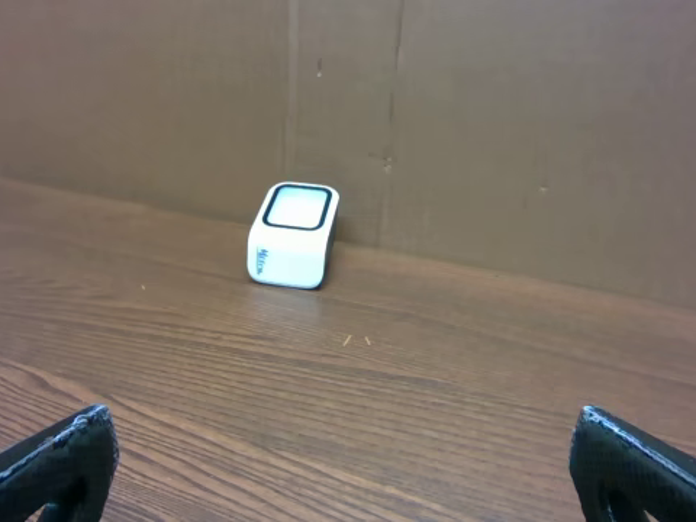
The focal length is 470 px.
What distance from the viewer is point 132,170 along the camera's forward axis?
771mm

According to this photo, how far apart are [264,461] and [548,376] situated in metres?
0.261

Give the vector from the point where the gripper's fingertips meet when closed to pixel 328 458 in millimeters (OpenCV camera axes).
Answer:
(-12, 101, 228)

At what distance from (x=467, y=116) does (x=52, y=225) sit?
23.08 inches

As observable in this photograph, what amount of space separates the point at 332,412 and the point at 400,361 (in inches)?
3.58

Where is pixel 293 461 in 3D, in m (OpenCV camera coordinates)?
(-0.037, 0.136, 0.318)

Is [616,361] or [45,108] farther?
[45,108]

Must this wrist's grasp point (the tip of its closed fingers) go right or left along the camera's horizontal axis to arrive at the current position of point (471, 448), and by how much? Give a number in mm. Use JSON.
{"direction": "right", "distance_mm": 91}

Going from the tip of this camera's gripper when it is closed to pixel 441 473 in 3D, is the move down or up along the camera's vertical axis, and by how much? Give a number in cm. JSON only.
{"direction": "down", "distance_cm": 10.9}

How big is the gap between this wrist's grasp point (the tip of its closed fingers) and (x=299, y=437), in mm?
263

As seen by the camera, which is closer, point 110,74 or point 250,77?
point 250,77

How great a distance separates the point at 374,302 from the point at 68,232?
0.442m

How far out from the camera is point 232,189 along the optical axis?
71.4 cm

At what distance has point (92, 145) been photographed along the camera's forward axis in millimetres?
782

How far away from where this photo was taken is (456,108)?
0.565 meters

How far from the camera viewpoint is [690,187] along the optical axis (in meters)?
0.515

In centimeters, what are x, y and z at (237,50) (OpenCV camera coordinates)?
(-15.0, -28.5, 62.9)

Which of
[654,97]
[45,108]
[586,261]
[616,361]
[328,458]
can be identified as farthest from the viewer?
[45,108]

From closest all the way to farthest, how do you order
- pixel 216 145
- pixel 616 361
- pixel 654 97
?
pixel 616 361
pixel 654 97
pixel 216 145

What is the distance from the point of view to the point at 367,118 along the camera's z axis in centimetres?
60.4

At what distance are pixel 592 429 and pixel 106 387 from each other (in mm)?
375

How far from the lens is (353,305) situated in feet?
1.689

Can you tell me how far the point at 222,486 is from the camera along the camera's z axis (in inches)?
11.67

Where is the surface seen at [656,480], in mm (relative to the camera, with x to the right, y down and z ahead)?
(46, 33, 71)

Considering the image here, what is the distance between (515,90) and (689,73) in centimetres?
16.7

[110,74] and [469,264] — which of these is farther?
[110,74]

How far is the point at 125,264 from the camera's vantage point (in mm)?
566
